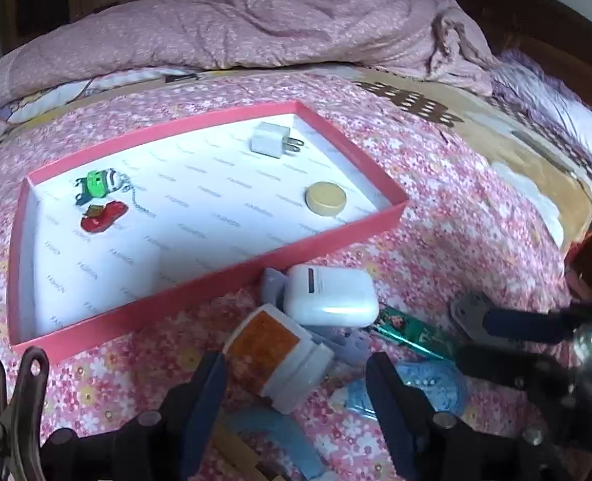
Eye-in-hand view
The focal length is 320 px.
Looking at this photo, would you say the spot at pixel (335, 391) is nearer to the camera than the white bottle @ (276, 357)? no
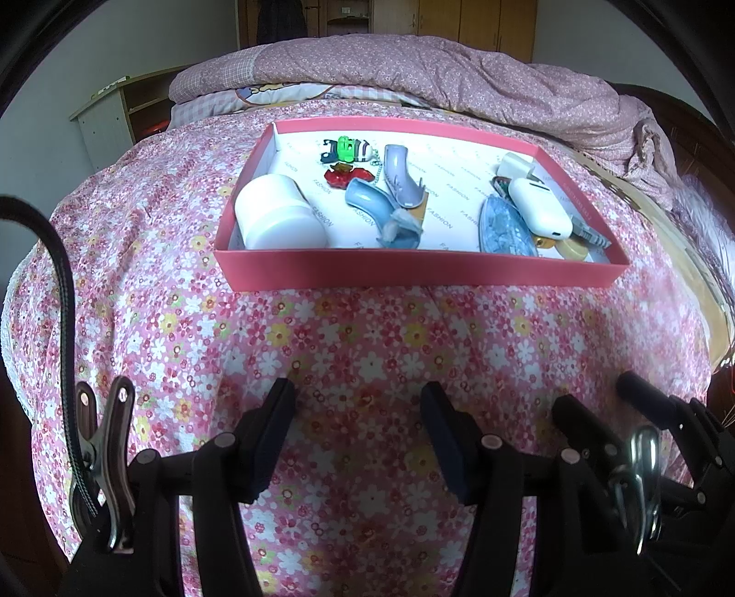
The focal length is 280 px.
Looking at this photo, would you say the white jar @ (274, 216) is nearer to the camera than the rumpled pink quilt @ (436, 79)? yes
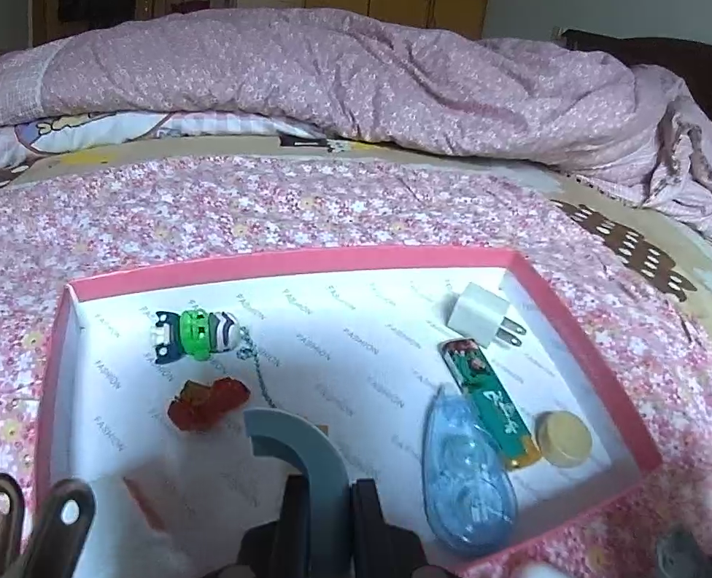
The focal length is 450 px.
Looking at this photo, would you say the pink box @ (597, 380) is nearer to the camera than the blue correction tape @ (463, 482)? no
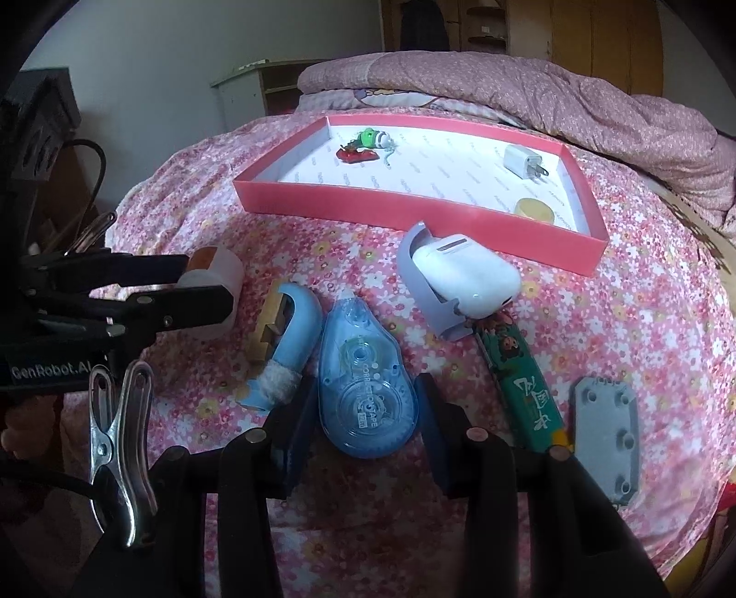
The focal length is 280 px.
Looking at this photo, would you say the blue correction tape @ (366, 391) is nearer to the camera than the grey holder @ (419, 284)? yes
